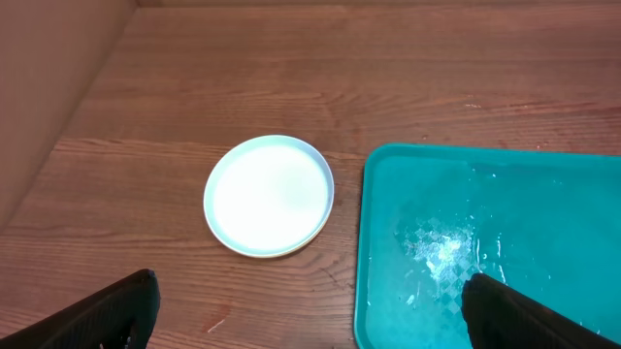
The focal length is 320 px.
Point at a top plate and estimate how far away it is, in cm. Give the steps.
Position in the image: (270, 194)
Endpoints: (203, 196), (333, 196)
Span in the image = 333 − 203 = 130 px
Real span ≈ 18.5 cm
Distance from the camera = focal length × real span ÷ span in the image = 320 × 18.5 ÷ 130 = 45.5 cm
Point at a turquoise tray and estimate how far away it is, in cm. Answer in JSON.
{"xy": [582, 203], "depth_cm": 42.1}
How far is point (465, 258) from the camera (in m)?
0.40
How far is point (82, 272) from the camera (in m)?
0.45
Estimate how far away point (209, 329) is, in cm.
39.4
